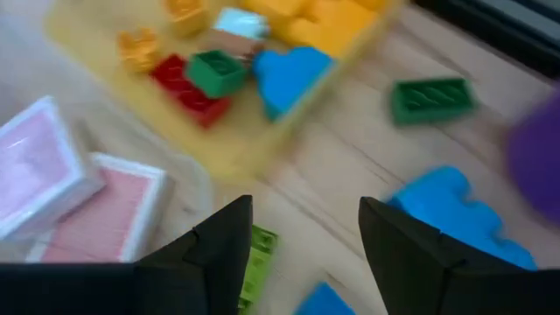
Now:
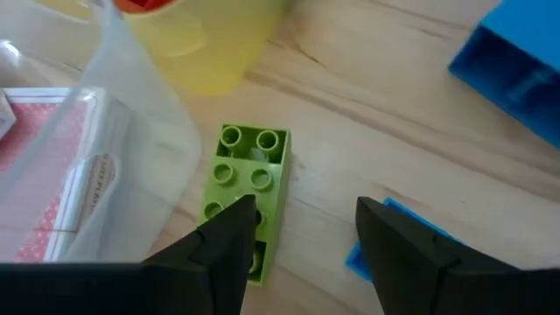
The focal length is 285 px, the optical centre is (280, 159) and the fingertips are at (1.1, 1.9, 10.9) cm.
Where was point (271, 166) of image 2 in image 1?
[264, 255]
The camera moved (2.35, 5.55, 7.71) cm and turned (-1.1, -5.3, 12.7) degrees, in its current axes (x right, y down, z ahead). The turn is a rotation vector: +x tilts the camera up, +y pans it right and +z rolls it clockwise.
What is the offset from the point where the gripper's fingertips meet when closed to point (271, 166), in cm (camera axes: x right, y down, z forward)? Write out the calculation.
In image 1: (264, 255)
Lens distortion: small
Corrected for the turn = (264, 255) rotated by (1.1, 5.3, -12.7) degrees = (311, 247)
Disparity in y = 247 - 166 = 81 px
Pixels from centre = 247 - 159 = 88 px
Depth = (focal length · move down - pixels from centre · move ahead) / disparity = (285 · 5.55 - 88 · 7.71) / 81 = (1581.75 - 678.48) / 81 = 903.27 / 81 = 11.2 cm
Right of the camera = (x - centre x) · depth / focal length = (271 - 280) · 11.2 / 285 = -0.4 cm
Down from the camera = (y - centre y) · depth / focal length = (166 - 159) · 11.2 / 285 = 0.3 cm
Offset = (right, down, depth) - fingertips = (-0.4, 0.3, 11.2) - (1.1, 1.9, 10.9) = (-1.5, -1.6, 0.3) cm
Between the fingers? maybe
